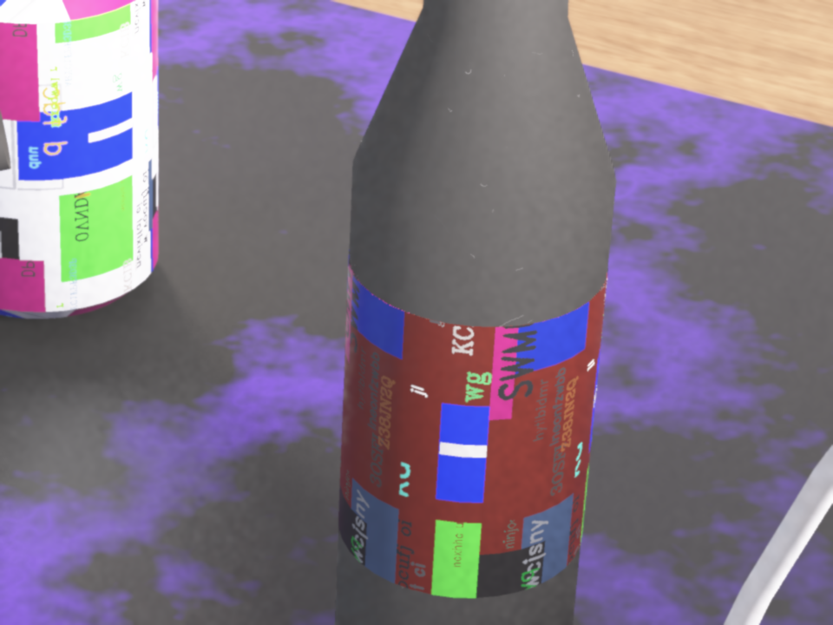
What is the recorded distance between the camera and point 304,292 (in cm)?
81.2

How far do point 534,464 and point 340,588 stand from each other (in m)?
0.069

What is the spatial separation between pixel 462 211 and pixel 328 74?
0.389m

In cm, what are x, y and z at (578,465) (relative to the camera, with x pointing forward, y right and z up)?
(61.5, 3.8, -3.6)

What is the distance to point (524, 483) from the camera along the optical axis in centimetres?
60.3

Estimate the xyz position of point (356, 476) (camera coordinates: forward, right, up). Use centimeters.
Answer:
(61.7, -1.4, -3.9)

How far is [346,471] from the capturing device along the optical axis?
2.042ft

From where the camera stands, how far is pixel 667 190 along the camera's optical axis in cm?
88.2

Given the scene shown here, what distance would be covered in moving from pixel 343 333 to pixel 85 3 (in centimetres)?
12.9

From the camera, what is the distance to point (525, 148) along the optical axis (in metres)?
0.563

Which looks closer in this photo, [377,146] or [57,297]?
[377,146]

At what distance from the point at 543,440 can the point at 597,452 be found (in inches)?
5.77

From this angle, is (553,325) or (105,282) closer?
(553,325)

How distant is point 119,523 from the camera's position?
703mm

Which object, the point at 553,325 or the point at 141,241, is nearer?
the point at 553,325

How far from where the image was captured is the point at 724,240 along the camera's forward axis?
2.801 ft

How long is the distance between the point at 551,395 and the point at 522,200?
0.052m

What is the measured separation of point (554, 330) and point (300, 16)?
42.7cm

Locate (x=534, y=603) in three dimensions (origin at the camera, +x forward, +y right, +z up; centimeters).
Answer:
(62.4, 2.8, -7.0)

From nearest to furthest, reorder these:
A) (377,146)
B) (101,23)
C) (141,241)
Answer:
(377,146) → (101,23) → (141,241)

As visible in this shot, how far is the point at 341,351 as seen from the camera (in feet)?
2.572

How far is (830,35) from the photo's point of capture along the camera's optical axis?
322.1 centimetres

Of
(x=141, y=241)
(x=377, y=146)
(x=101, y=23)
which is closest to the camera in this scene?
(x=377, y=146)
